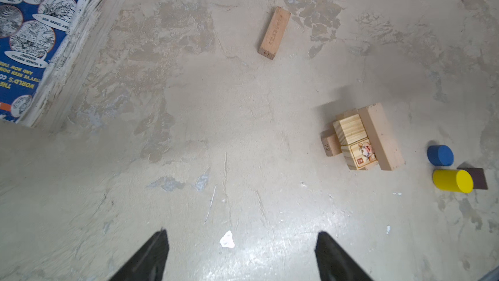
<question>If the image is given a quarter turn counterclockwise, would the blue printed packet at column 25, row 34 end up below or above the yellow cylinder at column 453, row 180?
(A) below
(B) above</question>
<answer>(A)</answer>
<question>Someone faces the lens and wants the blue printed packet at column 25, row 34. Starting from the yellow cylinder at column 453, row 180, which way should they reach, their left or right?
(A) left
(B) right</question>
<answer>(B)</answer>
